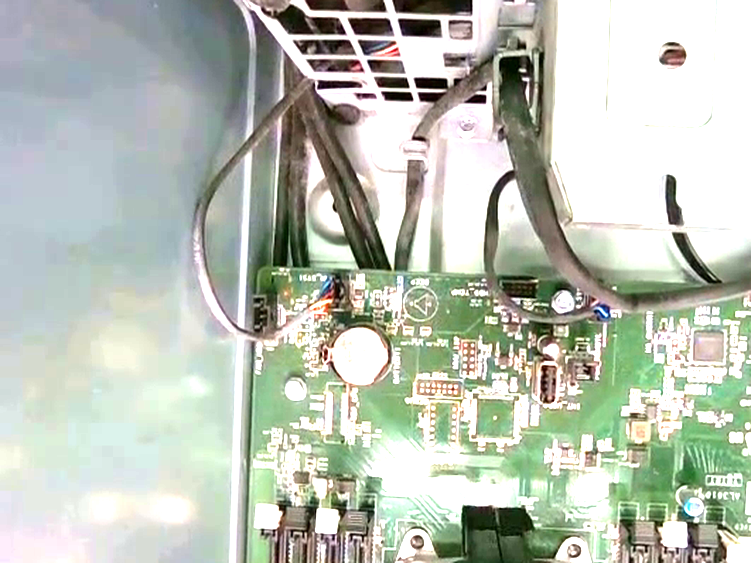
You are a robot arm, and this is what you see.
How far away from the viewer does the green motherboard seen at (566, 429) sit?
19.9 cm
